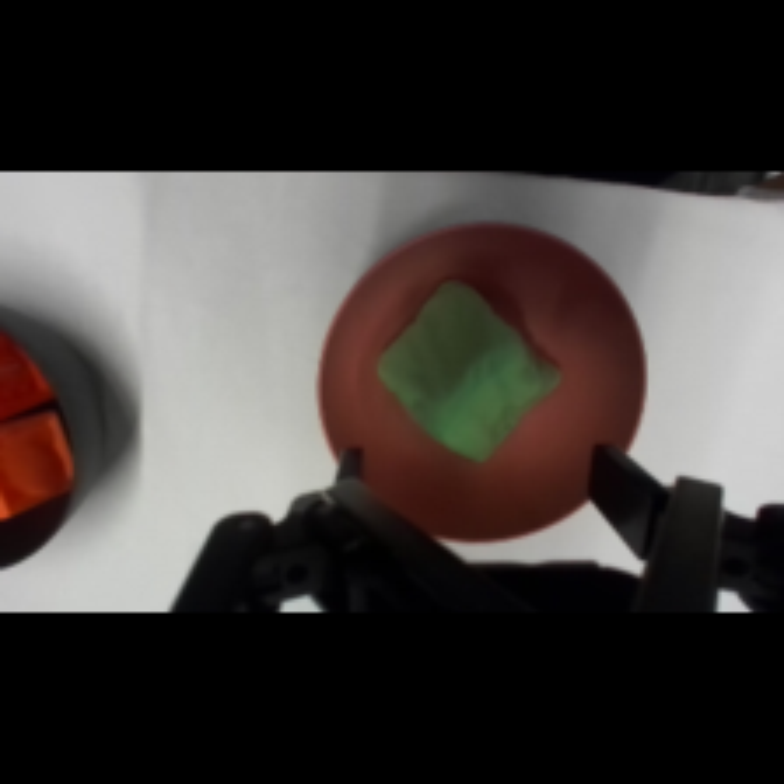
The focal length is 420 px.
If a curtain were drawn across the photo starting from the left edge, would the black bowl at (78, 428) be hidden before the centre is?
yes
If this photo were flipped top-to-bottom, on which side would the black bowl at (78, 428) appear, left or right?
left
